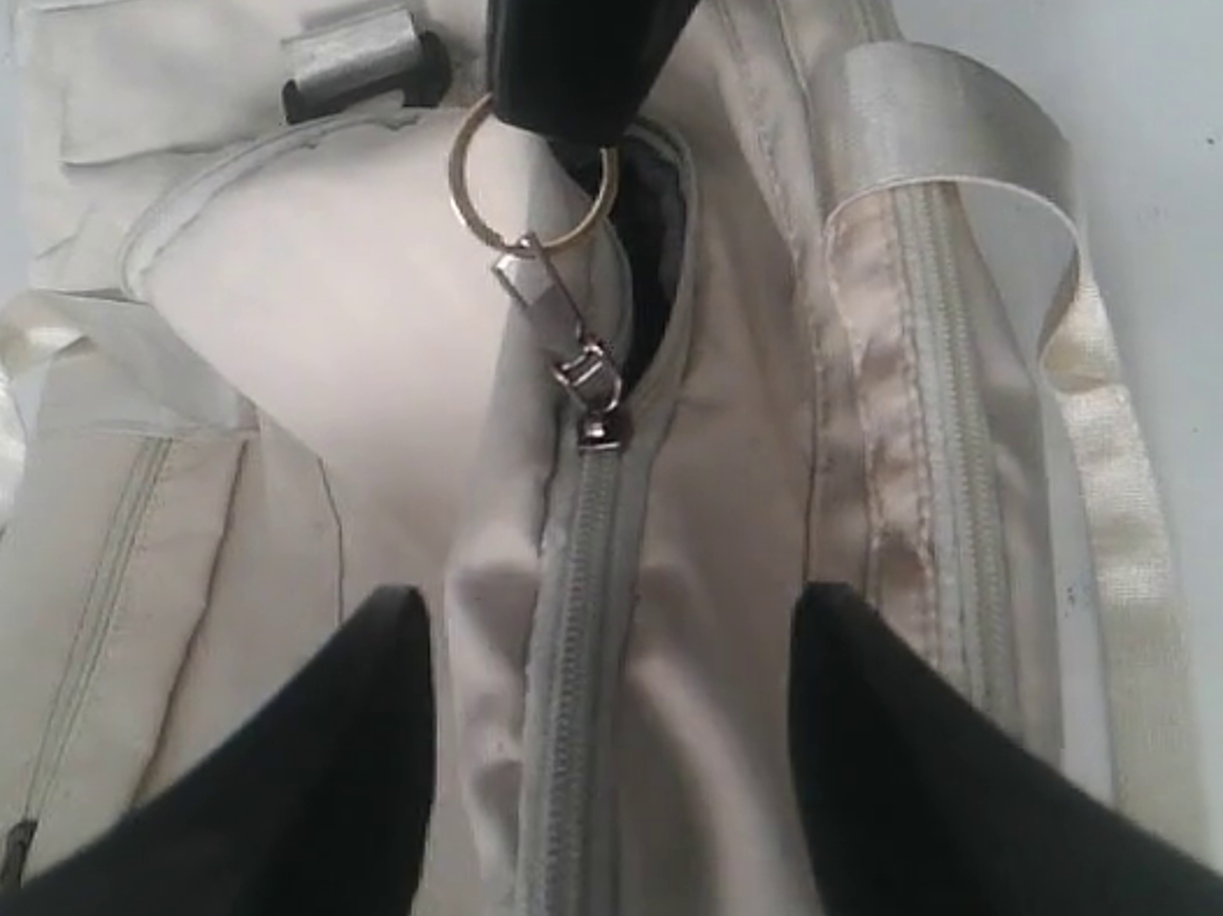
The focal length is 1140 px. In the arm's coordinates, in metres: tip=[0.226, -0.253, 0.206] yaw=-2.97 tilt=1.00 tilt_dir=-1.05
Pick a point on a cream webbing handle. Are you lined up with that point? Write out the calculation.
Cream webbing handle: at (945, 124)
Where the gripper would land if lowered straight down: (988, 890)
Offset right in the image ≈ 0.036 m, ignoring height (the point only appears left of the landing spot because of the viewpoint)
Offset up in the image ≈ 0.122 m
Image right, in the arm's axes = (cos(yaw), sin(yaw)) = (cos(-2.97), sin(-2.97)) = (-0.985, -0.171)
Image up, in the arm's axes = (-sin(yaw), cos(yaw)) = (0.171, -0.985)
Move = offset right · image right + offset up · image up = 0.036 · (-0.985, -0.171) + 0.122 · (0.171, -0.985) = (-0.015, -0.126) m
Goal = tip + move = (0.226, -0.253) + (-0.015, -0.126) = (0.211, -0.379) m
Distance to move = √((-0.015)² + (-0.126)²) = 0.127 m
Lined up (within 0.02 m)? 0.127 ≥ 0.02, so no
